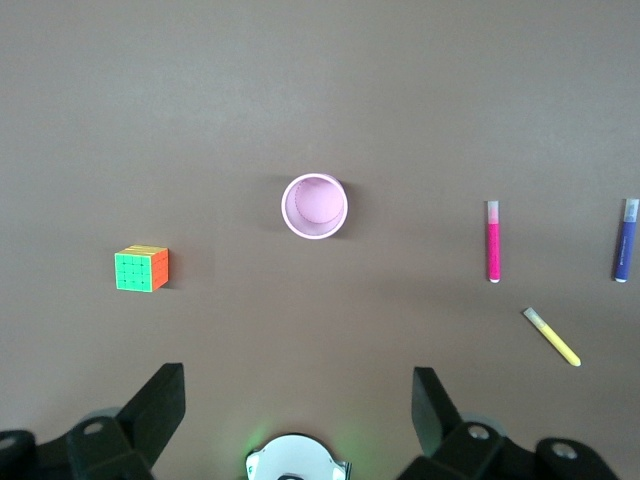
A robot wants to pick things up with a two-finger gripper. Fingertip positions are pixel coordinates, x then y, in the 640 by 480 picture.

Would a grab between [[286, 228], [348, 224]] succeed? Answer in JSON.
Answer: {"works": true}

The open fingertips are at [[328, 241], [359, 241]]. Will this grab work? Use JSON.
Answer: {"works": false, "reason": "finger_hits_object"}

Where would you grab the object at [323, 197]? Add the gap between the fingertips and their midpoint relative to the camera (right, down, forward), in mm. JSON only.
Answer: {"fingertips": [[284, 183], [311, 239]], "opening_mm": 90, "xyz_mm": [-35, -46, 561]}

